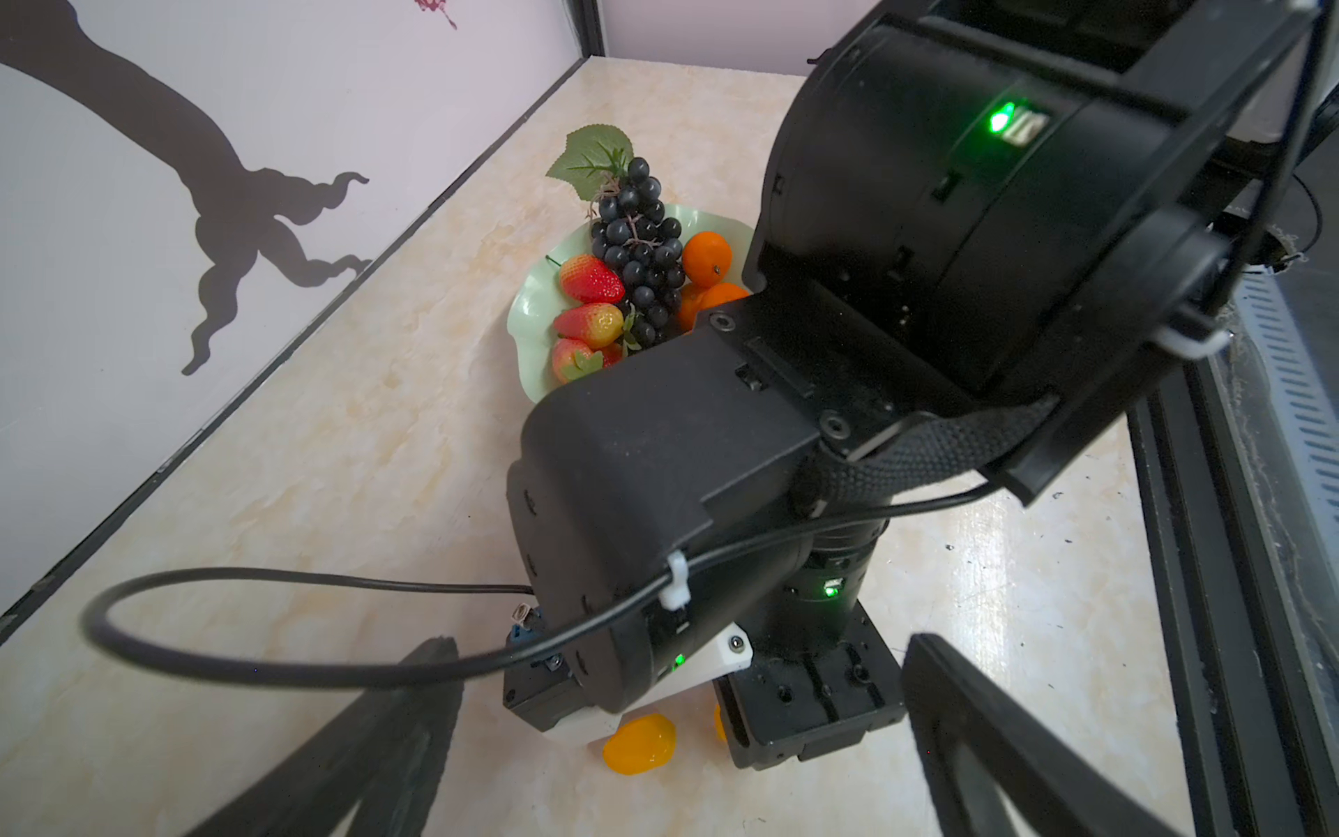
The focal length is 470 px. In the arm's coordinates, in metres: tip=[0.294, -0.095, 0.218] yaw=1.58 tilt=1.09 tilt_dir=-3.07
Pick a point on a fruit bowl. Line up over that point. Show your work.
Fruit bowl: at (537, 303)
Spot straight below the gripper: (672, 667)
Gap right in the picture: about -0.131 m
Gap up in the picture: about 0.272 m
Picture right, in the arm's axes = (cos(yaw), sin(yaw)) = (cos(1.58), sin(1.58)) = (-0.009, 1.000)
Picture up, in the arm's axes = (-sin(yaw), cos(yaw)) = (-1.000, -0.009)
Move = gap right * picture right + gap up * picture up = -0.131 * (-0.009, 1.000) + 0.272 * (-1.000, -0.009) = (-0.271, -0.133) m
Goal = tip + move = (0.294, -0.095) + (-0.271, -0.133) = (0.023, -0.228) m
Distance to move = sqrt((-0.271)^2 + (-0.133)^2) = 0.302 m
Lined up already (within 0.02 m)? 0.302 >= 0.02, so no
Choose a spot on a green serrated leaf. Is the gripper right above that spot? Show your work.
Green serrated leaf: at (597, 152)
Spot straight below the gripper: (672, 667)
Gap right in the picture: about -0.075 m
Gap up in the picture: about 0.376 m
Picture right, in the arm's axes = (cos(yaw), sin(yaw)) = (cos(1.58), sin(1.58)) = (-0.009, 1.000)
Picture up, in the arm's axes = (-sin(yaw), cos(yaw)) = (-1.000, -0.009)
Move = gap right * picture right + gap up * picture up = -0.075 * (-0.009, 1.000) + 0.376 * (-1.000, -0.009) = (-0.375, -0.078) m
Goal = tip + move = (0.294, -0.095) + (-0.375, -0.078) = (-0.081, -0.173) m
Distance to move = sqrt((-0.375)^2 + (-0.078)^2) = 0.383 m
Lined up (within 0.02 m)? 0.383 >= 0.02, so no
